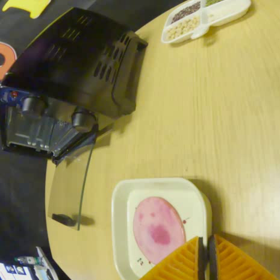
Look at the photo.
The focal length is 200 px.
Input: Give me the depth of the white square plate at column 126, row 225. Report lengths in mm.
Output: 225 mm
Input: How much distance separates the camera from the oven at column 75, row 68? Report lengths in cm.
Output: 25.0 cm
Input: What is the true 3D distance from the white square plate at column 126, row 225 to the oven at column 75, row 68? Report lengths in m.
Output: 0.244 m
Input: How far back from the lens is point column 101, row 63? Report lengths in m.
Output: 0.280 m
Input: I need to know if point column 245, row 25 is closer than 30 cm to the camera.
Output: Yes
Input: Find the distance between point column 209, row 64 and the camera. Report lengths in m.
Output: 0.206 m
